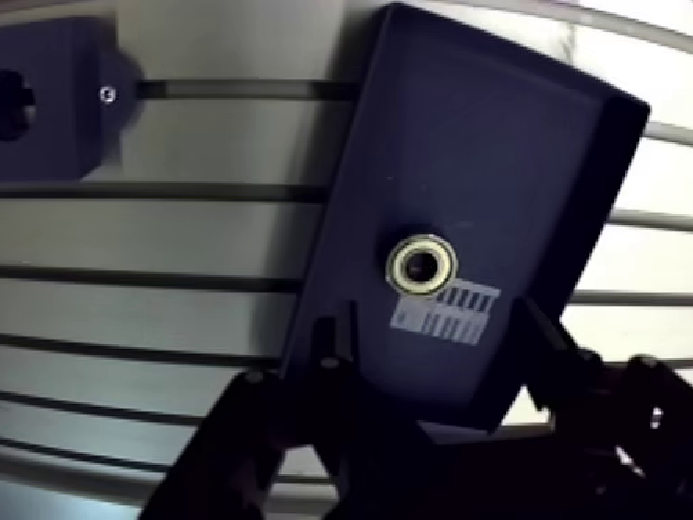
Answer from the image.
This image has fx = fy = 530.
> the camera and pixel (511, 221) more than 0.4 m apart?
no
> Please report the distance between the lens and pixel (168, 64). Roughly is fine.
22 cm
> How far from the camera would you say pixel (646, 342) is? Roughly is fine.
30 cm
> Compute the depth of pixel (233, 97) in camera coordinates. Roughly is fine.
23 cm
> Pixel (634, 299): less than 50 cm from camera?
yes
